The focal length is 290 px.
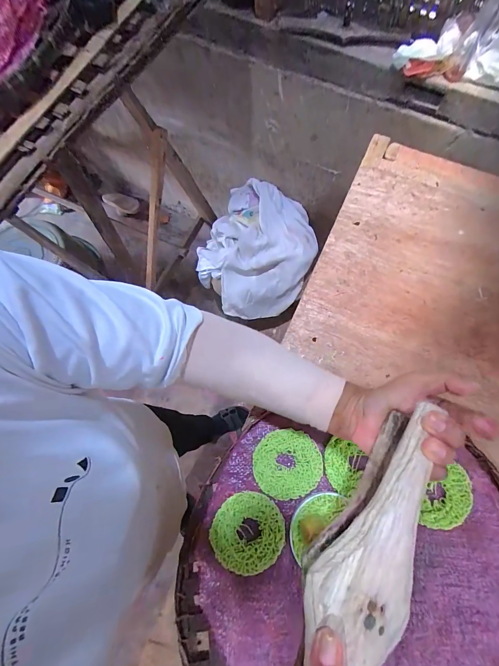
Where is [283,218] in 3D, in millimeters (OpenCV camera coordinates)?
(146, -431, 1153)

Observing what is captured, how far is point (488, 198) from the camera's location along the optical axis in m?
0.445

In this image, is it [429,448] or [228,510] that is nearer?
[429,448]

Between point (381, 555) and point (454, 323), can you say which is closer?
point (381, 555)

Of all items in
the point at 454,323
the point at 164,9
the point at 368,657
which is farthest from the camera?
the point at 164,9

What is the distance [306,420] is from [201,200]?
1175mm

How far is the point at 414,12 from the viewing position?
67.2 centimetres

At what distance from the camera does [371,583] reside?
172 mm

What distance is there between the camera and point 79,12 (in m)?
0.567

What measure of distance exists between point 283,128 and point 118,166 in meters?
1.103

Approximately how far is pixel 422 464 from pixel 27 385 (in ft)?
0.893

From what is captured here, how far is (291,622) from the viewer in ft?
0.945

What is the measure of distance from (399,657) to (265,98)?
45.33 inches

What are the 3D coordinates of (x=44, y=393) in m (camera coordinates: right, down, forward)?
(-0.138, 0.044, 0.214)

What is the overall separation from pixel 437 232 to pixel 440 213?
3.7 centimetres

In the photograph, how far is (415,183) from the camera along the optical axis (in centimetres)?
45.7

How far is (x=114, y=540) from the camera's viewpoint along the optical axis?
24.5 cm

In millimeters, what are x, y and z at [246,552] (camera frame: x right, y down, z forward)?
(0, 246, 311)

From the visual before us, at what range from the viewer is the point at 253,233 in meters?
1.107

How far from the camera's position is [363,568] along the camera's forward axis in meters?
0.175

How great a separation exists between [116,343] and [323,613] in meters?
0.237

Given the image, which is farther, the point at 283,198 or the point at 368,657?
the point at 283,198

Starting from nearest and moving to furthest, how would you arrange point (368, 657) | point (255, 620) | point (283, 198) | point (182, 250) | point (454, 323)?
point (368, 657)
point (255, 620)
point (454, 323)
point (283, 198)
point (182, 250)
